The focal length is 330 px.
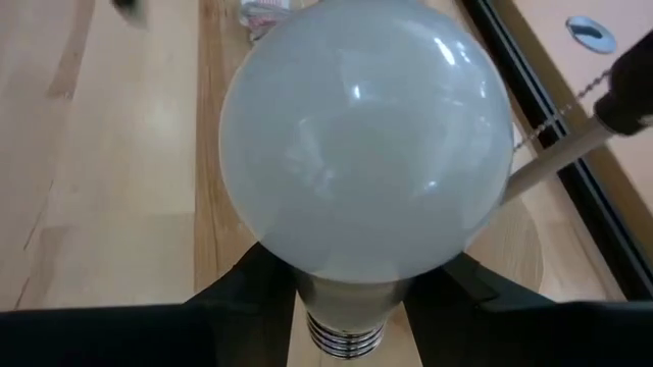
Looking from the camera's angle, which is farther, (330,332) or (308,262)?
(330,332)

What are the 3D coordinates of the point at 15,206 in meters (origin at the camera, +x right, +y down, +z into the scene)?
(-0.197, 0.016, 0.211)

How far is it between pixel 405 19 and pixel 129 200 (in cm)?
22.6

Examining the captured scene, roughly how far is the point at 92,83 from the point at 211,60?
9.7 cm

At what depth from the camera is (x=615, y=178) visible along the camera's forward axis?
1.084ft

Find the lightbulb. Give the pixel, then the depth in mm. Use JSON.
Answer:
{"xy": [367, 143], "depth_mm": 57}

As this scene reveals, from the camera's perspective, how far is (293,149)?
58 mm

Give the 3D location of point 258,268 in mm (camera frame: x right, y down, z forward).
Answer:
(-14, 19, 73)

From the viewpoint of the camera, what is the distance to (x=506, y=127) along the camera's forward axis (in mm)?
65

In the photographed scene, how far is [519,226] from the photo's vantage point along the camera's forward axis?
0.788 feet

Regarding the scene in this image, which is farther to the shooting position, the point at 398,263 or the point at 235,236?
the point at 235,236

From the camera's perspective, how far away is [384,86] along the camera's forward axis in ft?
0.191

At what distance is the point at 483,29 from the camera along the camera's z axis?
409mm

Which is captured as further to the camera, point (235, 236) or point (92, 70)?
point (92, 70)

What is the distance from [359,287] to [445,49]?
5.0 centimetres

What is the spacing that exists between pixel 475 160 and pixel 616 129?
94mm

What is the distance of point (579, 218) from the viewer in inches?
11.81

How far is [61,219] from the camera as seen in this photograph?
8.35 inches
